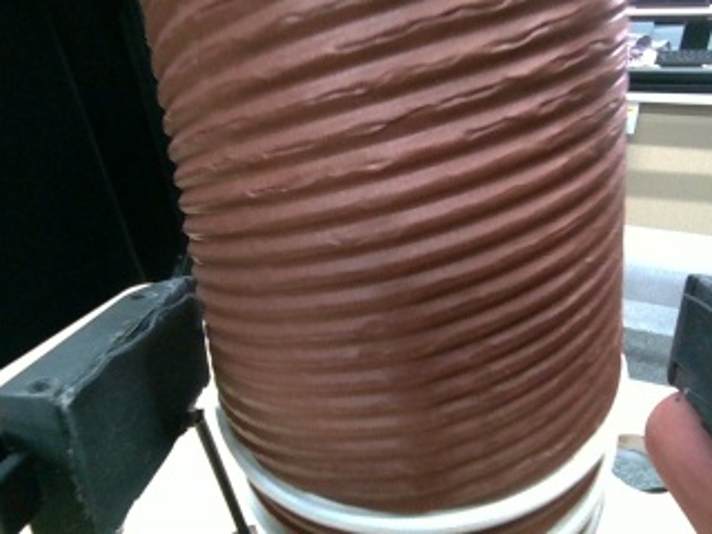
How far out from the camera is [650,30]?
1388 mm

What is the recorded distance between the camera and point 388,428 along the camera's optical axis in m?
0.068

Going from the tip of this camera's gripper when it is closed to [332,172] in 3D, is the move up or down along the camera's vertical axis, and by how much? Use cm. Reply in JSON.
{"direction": "up", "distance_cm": 1.8}

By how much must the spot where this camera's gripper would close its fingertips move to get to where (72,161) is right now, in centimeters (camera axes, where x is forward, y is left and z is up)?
(104.3, 66.1, 24.7)

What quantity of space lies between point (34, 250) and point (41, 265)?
0.123 feet

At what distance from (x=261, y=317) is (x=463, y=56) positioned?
44 mm

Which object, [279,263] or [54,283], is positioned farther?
[54,283]

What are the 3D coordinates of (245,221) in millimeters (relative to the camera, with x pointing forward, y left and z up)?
(66, 15, 6)

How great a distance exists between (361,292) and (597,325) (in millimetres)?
39

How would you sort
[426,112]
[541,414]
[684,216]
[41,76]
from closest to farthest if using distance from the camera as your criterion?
1. [426,112]
2. [541,414]
3. [41,76]
4. [684,216]

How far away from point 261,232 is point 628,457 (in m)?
0.357

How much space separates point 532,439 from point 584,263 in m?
0.028

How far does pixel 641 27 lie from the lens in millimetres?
1391

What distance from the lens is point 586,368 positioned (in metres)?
0.074

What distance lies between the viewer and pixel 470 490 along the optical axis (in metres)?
0.072

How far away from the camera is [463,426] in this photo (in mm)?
68

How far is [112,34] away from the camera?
3.827 ft

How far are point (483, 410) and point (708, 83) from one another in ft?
3.364

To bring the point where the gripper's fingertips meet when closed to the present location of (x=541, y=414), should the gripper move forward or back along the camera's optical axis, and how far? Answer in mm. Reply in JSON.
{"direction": "back", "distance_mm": 39}

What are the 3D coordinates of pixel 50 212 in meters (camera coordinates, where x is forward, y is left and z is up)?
(1.127, 0.674, 0.121)

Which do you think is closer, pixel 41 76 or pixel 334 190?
pixel 334 190

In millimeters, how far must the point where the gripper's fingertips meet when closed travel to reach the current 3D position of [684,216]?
1450

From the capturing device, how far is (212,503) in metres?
0.330

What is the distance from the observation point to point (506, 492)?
74mm

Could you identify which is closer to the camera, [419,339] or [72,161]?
[419,339]

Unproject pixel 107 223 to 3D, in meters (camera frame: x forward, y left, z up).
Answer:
(1.253, 0.612, 0.108)

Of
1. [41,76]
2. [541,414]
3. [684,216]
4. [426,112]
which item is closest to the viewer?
[426,112]
